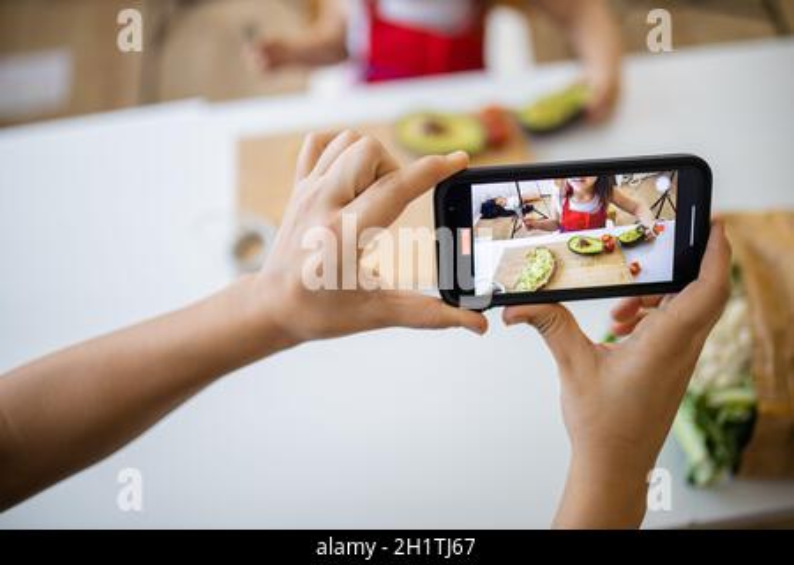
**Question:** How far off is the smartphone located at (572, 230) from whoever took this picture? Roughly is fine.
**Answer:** Somewhere near 0.68 metres.

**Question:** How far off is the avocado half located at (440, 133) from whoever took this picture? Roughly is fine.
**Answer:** Somewhere near 1.03 metres.

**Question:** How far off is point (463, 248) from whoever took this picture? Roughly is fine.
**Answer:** Somewhere near 0.69 metres.

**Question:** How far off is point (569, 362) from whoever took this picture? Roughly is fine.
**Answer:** Somewhere near 0.72 metres.

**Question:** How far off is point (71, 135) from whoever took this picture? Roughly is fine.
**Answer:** Somewhere near 1.07 metres.

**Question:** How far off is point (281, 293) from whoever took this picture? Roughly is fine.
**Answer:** Somewhere near 0.67 metres.

